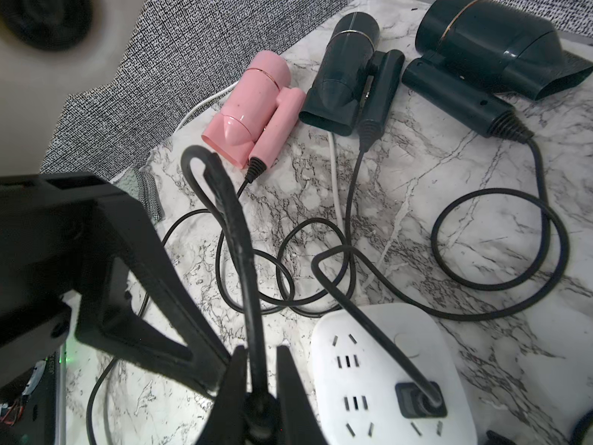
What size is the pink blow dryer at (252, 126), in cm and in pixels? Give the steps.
Actual span ≈ 15.8 cm
Opposite edges: (229, 161), (289, 72)
Apparent span = √((289 − 229)² + (161 − 72)²) = 107 px
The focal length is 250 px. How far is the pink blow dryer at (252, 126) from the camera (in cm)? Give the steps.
Depth = focal length × actual span ÷ apparent span = 250 × 15.8 ÷ 107 = 36.9 cm
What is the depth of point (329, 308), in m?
0.247
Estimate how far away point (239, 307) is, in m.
0.274
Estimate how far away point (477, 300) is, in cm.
21.1
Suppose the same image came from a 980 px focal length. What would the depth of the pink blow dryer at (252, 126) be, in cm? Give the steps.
Depth = focal length × actual span ÷ apparent span = 980 × 15.8 ÷ 107 = 144.7 cm
